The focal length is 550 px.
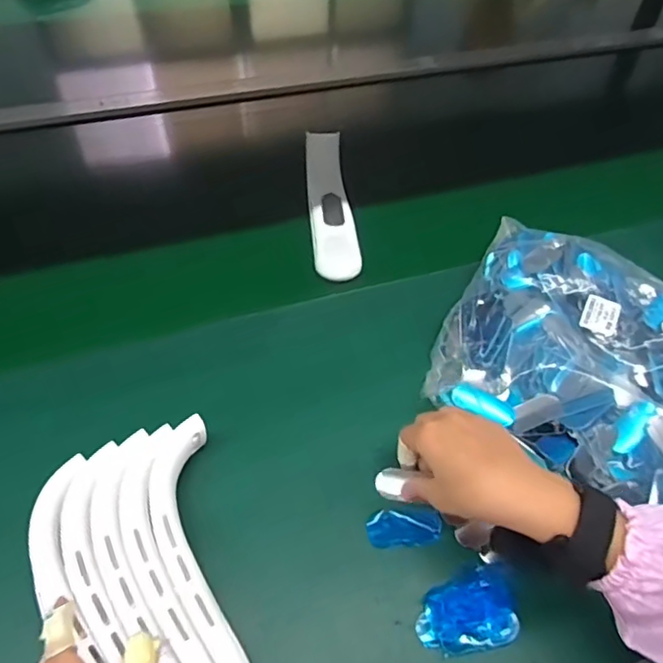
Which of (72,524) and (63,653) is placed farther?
(72,524)

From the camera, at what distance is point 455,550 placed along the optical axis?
430mm

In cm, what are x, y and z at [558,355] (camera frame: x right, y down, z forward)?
(20.4, 2.3, 49.2)

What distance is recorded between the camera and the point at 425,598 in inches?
16.05

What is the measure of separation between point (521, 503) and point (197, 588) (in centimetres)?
22.0

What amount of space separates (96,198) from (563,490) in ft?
7.205

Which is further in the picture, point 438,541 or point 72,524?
point 438,541

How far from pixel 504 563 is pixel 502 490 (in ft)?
0.305

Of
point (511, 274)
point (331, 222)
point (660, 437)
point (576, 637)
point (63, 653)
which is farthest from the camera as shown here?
point (331, 222)

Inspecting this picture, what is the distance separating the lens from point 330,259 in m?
0.609

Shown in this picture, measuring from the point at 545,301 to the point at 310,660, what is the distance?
37.1 centimetres

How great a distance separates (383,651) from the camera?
389 millimetres

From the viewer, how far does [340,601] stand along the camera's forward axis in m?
0.410

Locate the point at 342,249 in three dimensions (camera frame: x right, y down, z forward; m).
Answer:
(0.013, -0.091, 0.615)

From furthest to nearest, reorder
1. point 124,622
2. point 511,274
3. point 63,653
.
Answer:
1. point 511,274
2. point 124,622
3. point 63,653

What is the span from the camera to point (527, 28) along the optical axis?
1.787m

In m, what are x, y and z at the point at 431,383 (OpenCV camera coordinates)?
(0.090, 0.047, 0.493)

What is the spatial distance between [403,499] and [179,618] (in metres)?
0.189

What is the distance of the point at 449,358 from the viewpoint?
513 mm

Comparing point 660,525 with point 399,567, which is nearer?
point 660,525

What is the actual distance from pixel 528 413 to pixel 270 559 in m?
0.259

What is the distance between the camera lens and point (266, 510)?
445mm

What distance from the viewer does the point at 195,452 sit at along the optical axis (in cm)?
45.5
